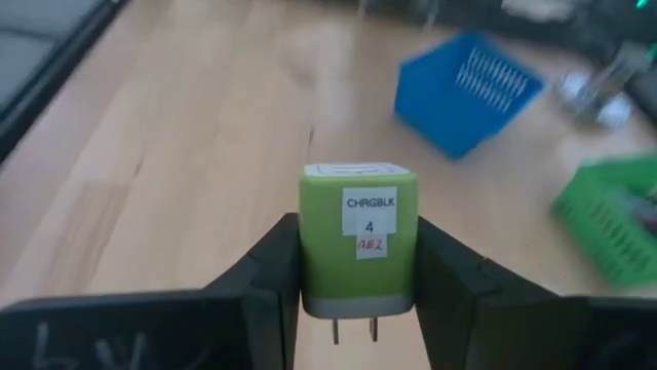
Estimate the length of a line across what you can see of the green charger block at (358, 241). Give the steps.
Actual size ≈ 3.0 cm
Edges: (302, 241), (415, 241)
Apparent size = 415 - 302 = 113 px
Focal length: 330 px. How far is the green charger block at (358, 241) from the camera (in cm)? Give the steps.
Distance = focal length × actual size / apparent size = 330 × 3.0 / 113 = 8.8 cm
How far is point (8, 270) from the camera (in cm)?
20.6
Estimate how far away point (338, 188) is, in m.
0.083
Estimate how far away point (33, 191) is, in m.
0.239
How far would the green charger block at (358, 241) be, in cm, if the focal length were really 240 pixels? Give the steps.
Distance = focal length × actual size / apparent size = 240 × 3.0 / 113 = 6.4 cm
